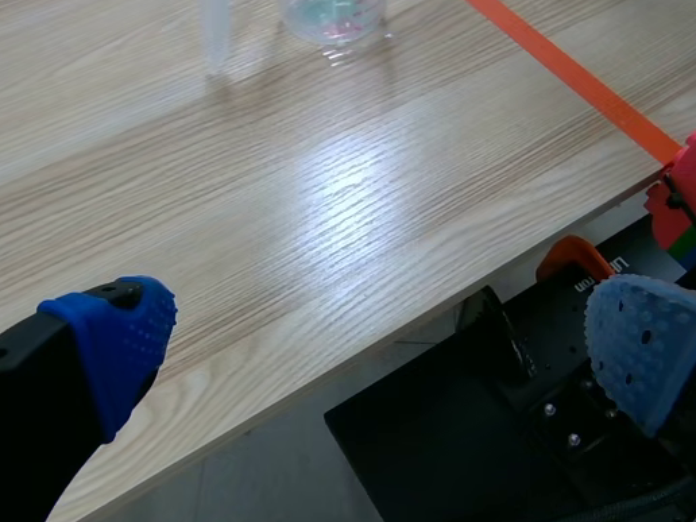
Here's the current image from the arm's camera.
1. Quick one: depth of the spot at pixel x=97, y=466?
~23.2 cm
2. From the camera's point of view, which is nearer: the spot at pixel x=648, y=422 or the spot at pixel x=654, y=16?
The spot at pixel x=648, y=422
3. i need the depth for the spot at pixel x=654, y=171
~30.8 cm
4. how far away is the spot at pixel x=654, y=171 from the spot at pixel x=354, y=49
~20.4 cm
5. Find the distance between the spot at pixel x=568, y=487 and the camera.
~42.7 cm
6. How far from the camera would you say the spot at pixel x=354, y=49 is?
~36.4 cm
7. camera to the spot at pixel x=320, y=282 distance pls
~27.6 cm
